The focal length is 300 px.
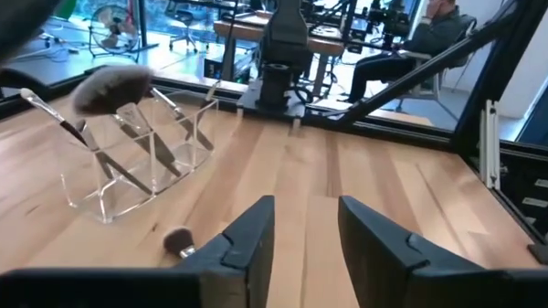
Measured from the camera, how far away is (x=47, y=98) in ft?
1.68

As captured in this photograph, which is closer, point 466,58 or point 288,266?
point 288,266

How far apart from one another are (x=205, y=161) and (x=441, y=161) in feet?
1.34

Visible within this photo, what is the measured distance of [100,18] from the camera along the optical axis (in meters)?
3.91

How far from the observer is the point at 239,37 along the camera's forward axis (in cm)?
182.3

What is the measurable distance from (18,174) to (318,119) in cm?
44.9

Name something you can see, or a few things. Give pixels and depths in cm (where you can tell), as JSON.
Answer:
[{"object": "clear plastic holder", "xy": [137, 165]}, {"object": "fluffy-headed brush", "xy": [111, 88], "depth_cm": 26.7}]

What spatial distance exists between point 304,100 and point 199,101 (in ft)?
0.68

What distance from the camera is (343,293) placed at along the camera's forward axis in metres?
0.25

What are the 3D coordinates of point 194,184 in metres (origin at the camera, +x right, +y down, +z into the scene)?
(-0.098, 0.037, 0.366)

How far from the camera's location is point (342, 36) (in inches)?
74.54

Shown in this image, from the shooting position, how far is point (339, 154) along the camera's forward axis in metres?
0.49

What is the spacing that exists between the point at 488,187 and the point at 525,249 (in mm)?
140

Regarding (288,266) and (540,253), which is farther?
(540,253)

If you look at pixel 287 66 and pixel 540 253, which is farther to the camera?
pixel 287 66

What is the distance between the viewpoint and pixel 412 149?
54.6 cm

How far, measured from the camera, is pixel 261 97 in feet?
1.90

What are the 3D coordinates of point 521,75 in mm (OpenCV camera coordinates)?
(2621, -831, 3040)
